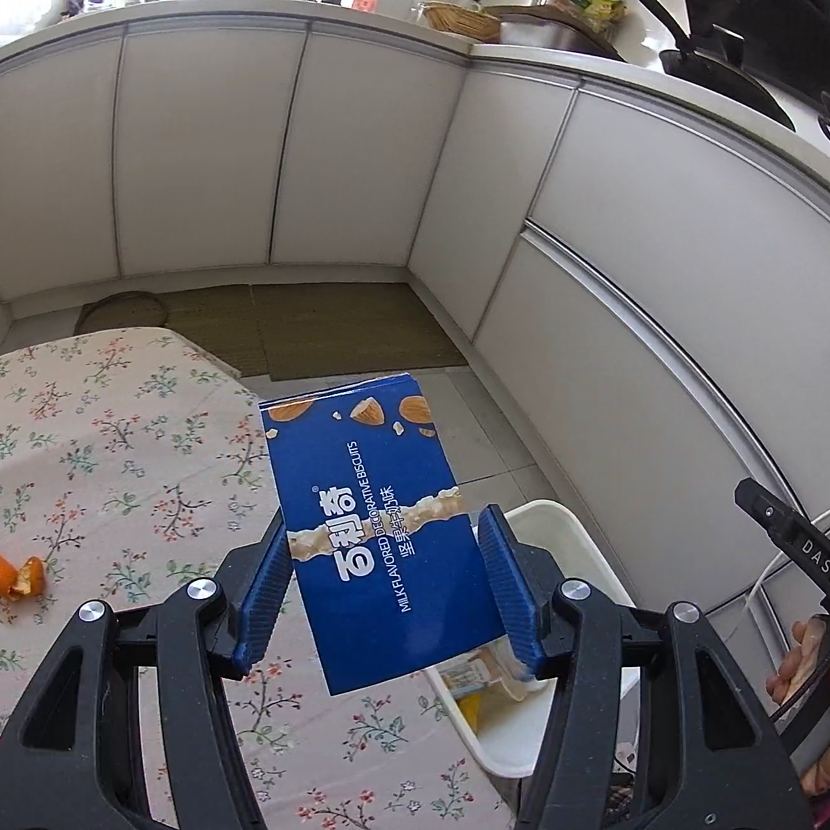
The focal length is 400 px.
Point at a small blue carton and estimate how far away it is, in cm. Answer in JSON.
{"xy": [386, 557], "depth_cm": 10.4}
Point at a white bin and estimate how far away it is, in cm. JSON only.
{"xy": [511, 730], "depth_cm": 32.2}
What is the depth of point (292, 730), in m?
0.20
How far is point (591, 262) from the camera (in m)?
0.55
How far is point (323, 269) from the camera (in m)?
1.04
